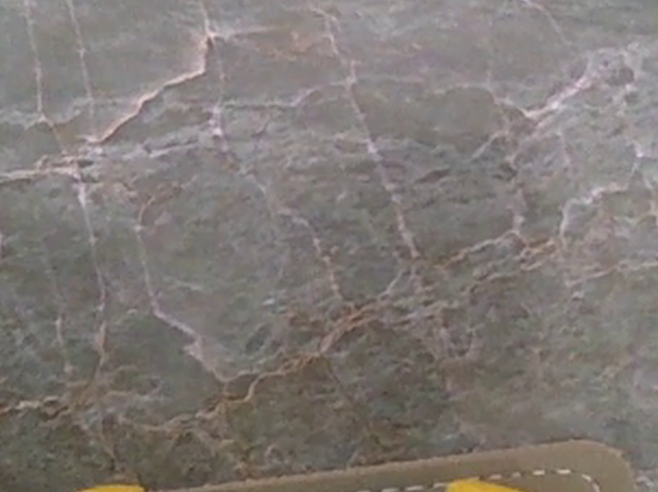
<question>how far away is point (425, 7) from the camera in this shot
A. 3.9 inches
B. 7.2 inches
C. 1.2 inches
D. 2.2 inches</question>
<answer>A</answer>
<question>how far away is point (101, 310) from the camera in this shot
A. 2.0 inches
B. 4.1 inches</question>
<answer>B</answer>
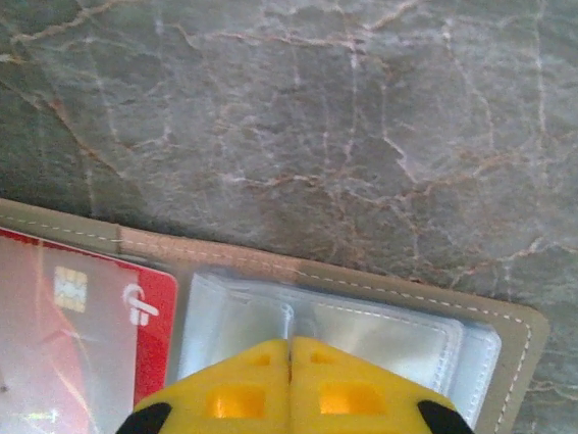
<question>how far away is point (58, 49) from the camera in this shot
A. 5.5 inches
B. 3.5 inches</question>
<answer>B</answer>
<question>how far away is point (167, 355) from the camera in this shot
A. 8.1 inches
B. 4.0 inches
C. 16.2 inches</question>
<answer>B</answer>
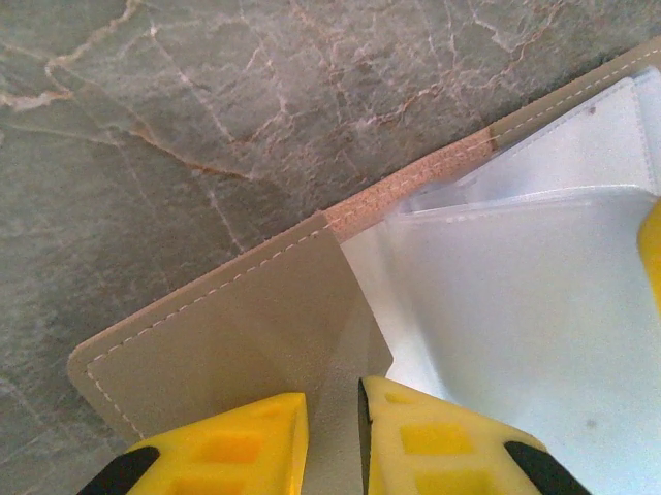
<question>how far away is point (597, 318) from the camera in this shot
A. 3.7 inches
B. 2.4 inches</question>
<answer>A</answer>
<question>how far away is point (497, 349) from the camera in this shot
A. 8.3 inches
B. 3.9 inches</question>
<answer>B</answer>
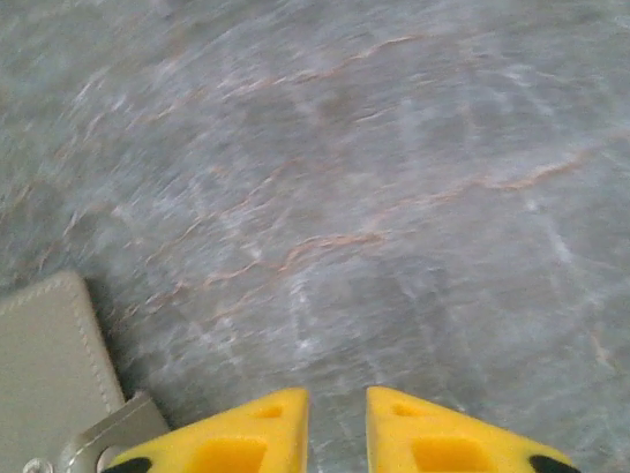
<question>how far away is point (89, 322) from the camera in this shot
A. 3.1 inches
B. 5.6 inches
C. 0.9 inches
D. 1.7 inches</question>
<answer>B</answer>
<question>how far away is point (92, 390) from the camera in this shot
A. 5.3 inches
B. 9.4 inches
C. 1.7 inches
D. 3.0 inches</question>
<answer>A</answer>
